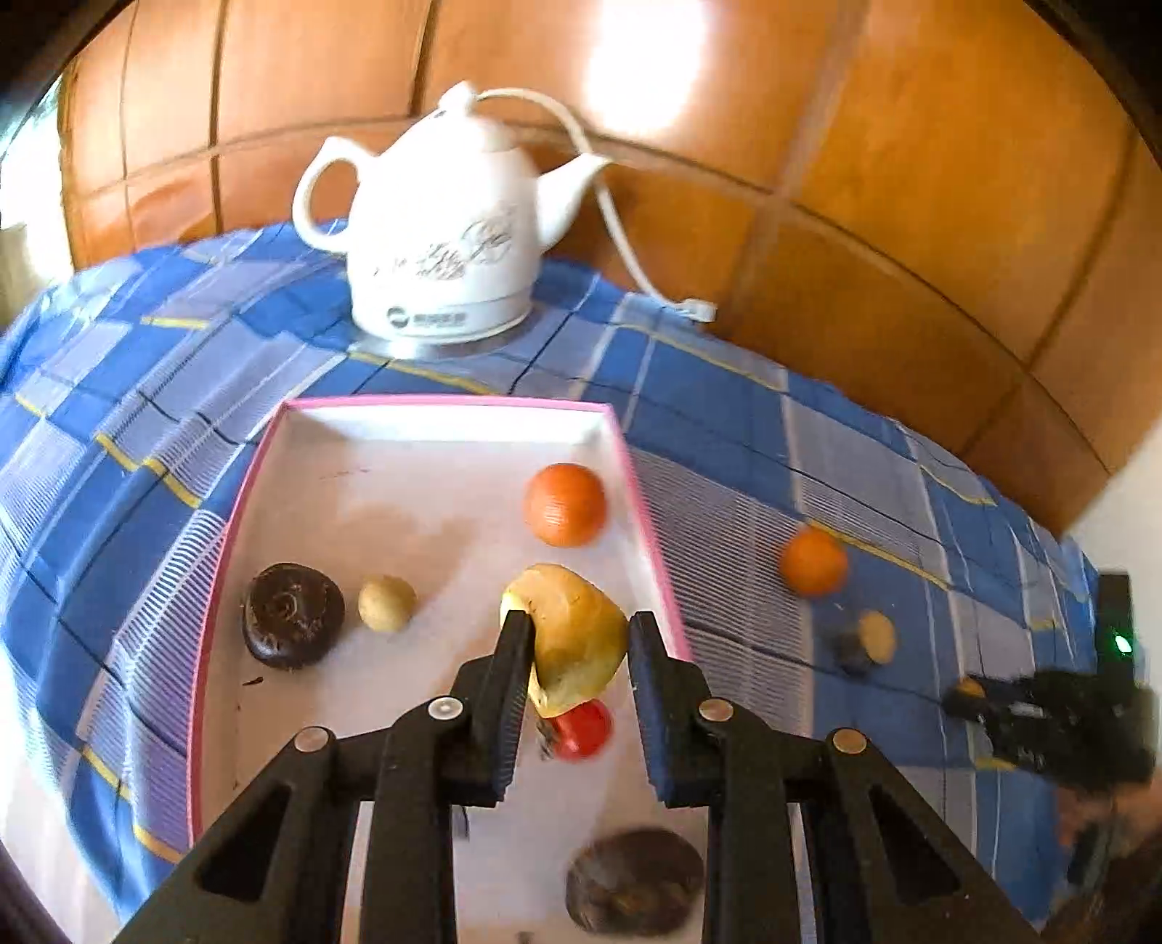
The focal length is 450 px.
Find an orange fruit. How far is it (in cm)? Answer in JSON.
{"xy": [565, 504], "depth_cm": 19.4}
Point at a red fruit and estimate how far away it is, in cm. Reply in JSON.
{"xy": [581, 730], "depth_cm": 14.3}
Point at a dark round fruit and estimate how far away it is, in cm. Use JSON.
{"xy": [293, 614], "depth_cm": 14.3}
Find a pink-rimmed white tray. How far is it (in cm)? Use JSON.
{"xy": [451, 409], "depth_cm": 23.0}
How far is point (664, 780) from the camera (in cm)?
6.3
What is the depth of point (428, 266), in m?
0.244
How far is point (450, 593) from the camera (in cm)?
19.0
